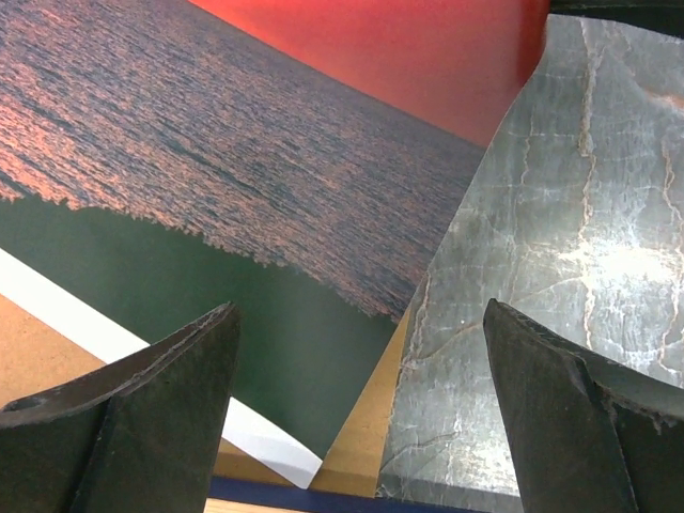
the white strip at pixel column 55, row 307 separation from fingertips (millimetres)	143
